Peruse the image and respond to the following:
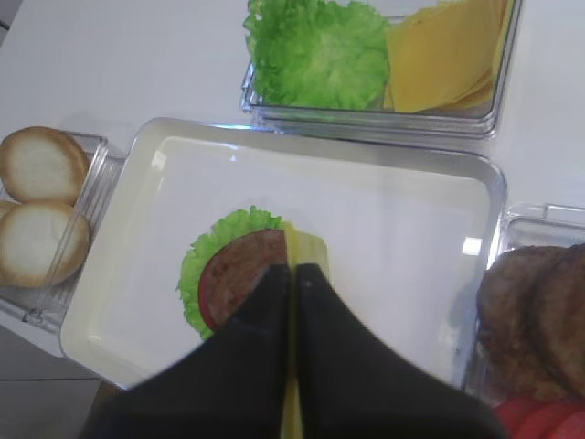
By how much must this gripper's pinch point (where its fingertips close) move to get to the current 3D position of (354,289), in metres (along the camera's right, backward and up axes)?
(0.047, -0.226, -0.040)

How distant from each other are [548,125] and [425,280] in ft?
0.47

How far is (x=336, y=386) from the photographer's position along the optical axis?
0.199 feet

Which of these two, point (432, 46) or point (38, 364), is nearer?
point (432, 46)

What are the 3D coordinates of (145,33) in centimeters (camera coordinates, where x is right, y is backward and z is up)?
(-18.9, -56.9, 21.8)

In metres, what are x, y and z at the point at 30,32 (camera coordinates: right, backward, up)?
(-0.410, -0.697, 0.268)

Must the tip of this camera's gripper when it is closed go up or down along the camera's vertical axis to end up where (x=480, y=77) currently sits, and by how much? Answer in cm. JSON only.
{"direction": "up", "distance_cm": 11.0}

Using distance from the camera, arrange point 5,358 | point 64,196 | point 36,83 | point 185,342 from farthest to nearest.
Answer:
point 5,358
point 36,83
point 64,196
point 185,342

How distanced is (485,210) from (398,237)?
6.5 cm

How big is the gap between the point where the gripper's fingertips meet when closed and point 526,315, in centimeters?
17.8

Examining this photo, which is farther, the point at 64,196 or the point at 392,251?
the point at 64,196

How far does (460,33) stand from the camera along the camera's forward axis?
0.33 m

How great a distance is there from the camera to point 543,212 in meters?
0.31

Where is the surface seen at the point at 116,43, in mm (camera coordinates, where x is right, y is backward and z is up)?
(-234, -589, 212)

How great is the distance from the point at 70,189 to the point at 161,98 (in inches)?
5.60

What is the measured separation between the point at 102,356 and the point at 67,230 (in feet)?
0.42

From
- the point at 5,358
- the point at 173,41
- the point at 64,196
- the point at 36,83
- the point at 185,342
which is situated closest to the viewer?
the point at 185,342

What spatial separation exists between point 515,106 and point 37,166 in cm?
47.0

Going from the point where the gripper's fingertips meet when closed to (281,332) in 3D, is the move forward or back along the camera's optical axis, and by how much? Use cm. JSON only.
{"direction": "back", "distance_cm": 3.5}

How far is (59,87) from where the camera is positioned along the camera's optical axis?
615 millimetres

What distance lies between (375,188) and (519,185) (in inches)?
4.14

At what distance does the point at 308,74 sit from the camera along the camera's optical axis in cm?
38.3

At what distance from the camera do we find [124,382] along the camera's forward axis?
39.2cm

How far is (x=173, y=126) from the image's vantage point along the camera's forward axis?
18.84 inches

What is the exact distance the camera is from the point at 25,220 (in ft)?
1.54

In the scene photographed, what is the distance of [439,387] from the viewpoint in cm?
6.1

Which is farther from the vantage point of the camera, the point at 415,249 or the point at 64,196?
the point at 64,196
